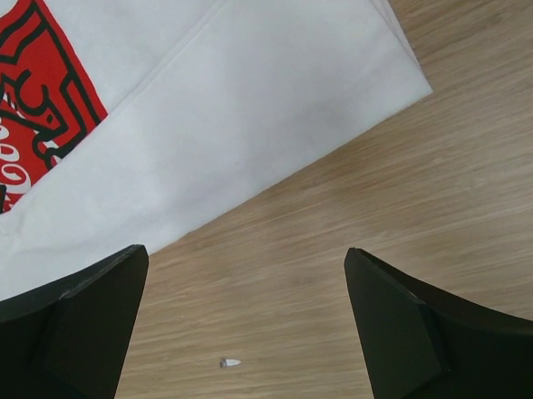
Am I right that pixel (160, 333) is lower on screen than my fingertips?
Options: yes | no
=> yes
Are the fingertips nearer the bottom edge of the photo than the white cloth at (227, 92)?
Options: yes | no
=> yes
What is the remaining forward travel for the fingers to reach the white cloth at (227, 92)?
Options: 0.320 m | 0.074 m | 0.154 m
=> 0.154 m
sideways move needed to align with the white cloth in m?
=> left: 0.015 m
